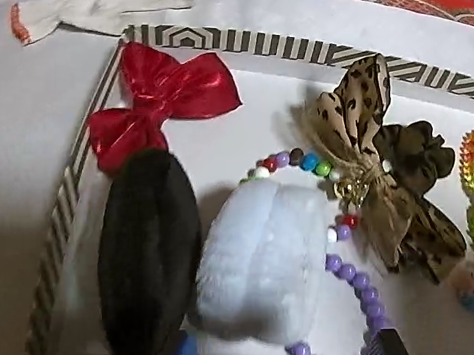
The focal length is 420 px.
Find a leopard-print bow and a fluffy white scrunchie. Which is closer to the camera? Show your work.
Leopard-print bow: pixel (404, 226), depth ≈ 22.5 cm
Fluffy white scrunchie: pixel (263, 261), depth ≈ 18.4 cm
Comparison: 18.4 < 22.5
Closer: fluffy white scrunchie
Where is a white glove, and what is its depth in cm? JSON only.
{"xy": [99, 1], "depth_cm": 30.8}
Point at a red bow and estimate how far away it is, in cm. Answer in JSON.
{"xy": [164, 87], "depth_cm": 24.9}
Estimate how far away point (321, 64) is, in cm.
29.0
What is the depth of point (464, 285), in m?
0.24
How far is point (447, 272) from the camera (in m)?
0.23
